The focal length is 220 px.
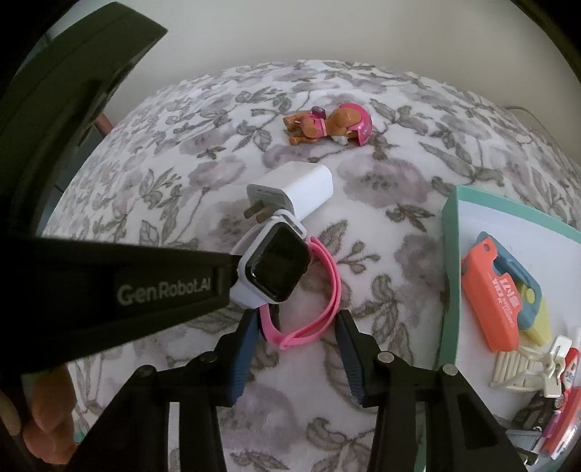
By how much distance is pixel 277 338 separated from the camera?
0.399ft

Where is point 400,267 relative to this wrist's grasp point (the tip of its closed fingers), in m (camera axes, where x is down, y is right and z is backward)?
(-0.029, 0.067, -0.002)

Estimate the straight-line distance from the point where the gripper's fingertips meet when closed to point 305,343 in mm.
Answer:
17

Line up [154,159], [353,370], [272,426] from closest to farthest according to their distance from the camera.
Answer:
[353,370] < [272,426] < [154,159]

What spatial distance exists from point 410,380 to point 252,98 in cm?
35.4

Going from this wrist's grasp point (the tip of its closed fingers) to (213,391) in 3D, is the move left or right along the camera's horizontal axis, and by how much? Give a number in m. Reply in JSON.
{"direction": "left", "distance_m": 0.028}

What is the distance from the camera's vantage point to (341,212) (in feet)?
0.510

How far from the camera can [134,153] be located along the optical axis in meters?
0.287

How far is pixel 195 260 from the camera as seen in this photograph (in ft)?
0.226

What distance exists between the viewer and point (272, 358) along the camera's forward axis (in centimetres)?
12.4

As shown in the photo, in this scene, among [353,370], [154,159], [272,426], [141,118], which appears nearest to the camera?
[353,370]

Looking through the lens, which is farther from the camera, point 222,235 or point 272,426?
point 222,235

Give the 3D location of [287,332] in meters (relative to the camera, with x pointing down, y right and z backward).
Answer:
(0.046, -0.004, -0.129)

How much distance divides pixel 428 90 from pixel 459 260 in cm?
29.0

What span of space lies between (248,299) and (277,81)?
0.347 m

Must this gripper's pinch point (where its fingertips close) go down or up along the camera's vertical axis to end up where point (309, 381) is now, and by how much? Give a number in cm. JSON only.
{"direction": "down", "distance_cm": 3.6}

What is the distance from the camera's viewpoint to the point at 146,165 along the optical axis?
0.250 m

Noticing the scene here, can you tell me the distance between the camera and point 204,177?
203 millimetres

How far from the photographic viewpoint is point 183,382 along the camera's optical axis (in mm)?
62

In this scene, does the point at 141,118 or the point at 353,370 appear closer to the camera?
the point at 353,370

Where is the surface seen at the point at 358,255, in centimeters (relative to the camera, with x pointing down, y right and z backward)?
(0.0, 4.2, -14.0)

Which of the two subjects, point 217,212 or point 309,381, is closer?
point 309,381

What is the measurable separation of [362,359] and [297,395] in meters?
0.060

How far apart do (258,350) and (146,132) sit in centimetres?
44.8

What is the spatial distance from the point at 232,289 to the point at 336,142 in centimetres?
16.0

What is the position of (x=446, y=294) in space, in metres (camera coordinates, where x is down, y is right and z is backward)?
(0.024, 0.094, -0.114)

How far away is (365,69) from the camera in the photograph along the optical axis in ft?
0.853
